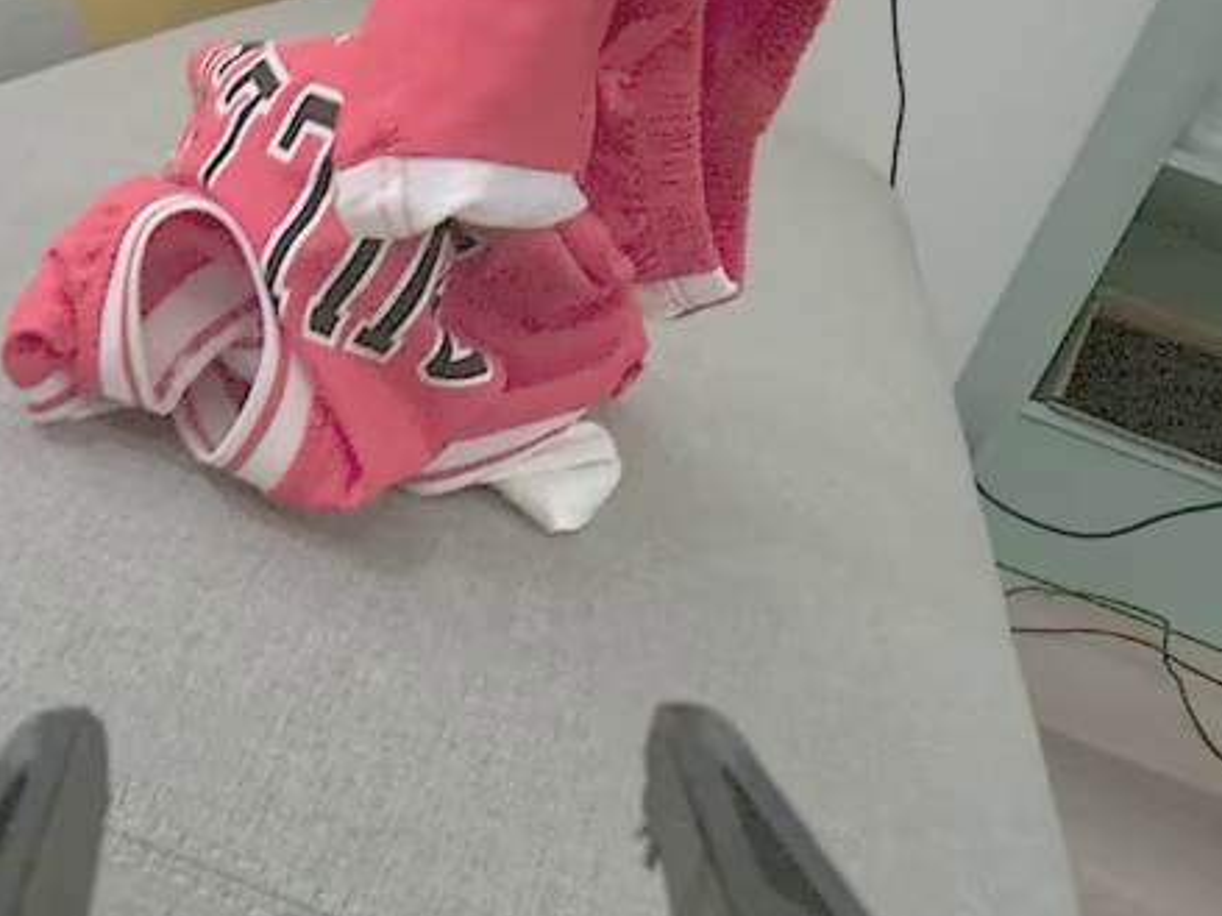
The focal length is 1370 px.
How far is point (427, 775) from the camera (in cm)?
33.0
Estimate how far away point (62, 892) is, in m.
0.092
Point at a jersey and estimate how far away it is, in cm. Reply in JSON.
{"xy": [366, 366], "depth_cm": 35.1}
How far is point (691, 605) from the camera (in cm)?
39.9
